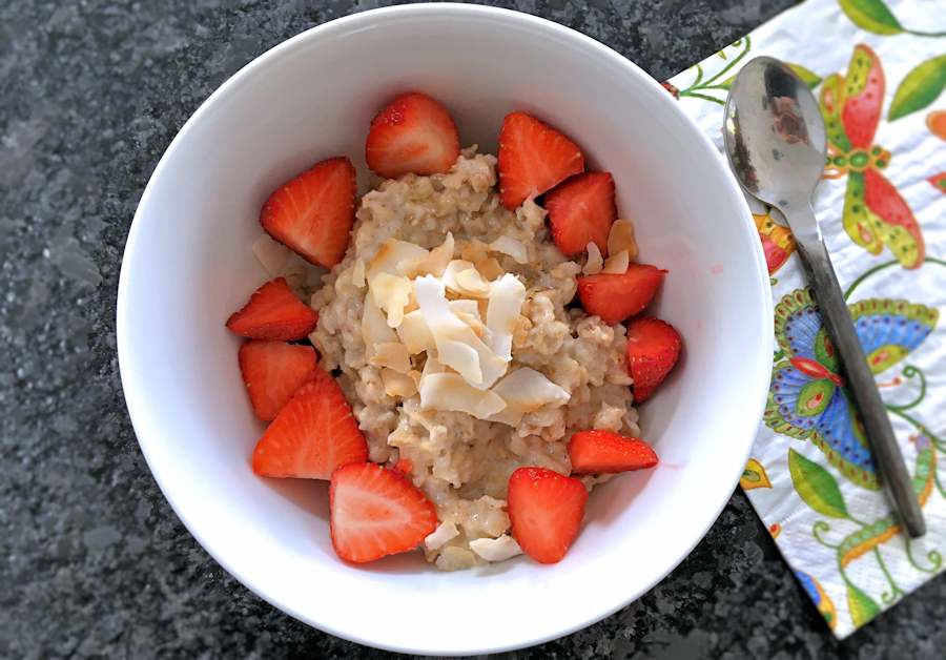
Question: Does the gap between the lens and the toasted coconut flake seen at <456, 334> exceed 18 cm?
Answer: yep

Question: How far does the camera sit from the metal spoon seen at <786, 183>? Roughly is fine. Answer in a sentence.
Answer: Along the camera's viewing axis, the metal spoon seen at <786, 183> is 40 cm out.

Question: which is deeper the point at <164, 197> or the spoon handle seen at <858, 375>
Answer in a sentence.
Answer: Between the point at <164, 197> and the spoon handle seen at <858, 375>, the one lying at greater depth is the spoon handle seen at <858, 375>.

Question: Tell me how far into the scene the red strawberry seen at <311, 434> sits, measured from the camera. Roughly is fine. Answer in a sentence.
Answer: The z-distance from the camera to the red strawberry seen at <311, 434> is 35 cm.

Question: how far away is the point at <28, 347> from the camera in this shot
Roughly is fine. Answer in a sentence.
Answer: The camera sees the point at <28, 347> at a depth of 39 cm.

